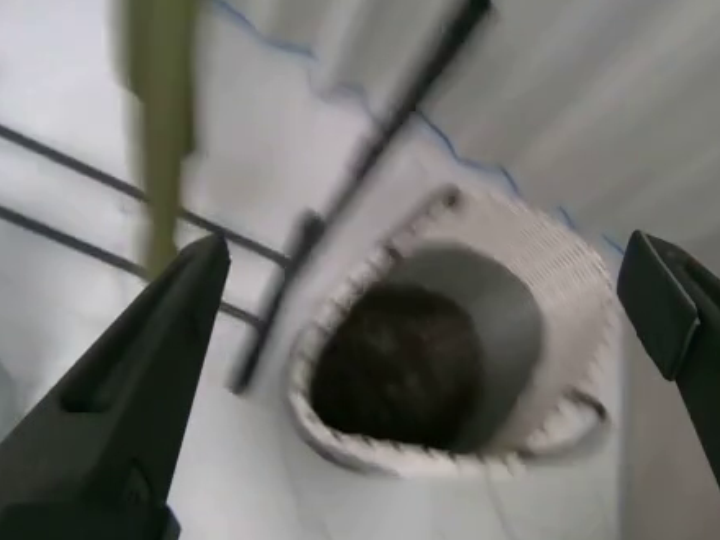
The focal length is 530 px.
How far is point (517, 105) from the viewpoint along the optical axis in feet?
3.951

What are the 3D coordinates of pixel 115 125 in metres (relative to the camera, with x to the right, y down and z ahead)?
(-0.495, -0.294, 1.089)

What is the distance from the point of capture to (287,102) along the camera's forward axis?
1278 mm

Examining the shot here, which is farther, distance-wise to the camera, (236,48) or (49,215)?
(236,48)

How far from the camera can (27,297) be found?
0.915 meters

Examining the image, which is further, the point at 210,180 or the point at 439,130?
the point at 439,130

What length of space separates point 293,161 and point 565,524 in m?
1.012

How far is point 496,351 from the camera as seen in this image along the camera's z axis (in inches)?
39.94

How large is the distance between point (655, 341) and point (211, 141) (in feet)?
3.652

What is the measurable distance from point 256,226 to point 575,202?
0.825 meters

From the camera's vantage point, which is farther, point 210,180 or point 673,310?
point 210,180

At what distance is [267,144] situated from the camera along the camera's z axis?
1209mm

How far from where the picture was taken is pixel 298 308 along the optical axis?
42.83 inches

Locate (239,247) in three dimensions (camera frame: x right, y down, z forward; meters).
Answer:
(-0.242, -0.045, 1.082)

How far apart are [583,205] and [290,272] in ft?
2.771

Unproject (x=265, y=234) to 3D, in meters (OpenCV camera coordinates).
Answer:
(-0.195, -0.074, 1.113)

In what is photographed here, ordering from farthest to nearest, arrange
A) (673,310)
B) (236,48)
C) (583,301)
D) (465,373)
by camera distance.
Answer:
(236,48), (465,373), (583,301), (673,310)

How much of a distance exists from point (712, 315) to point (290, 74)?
1.302 m

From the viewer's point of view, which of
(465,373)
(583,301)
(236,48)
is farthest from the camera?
(236,48)

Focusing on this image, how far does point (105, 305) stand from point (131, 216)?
0.590ft

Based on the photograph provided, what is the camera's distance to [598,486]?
122.8 centimetres

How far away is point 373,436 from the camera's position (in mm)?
1017

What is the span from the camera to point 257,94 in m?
1.252
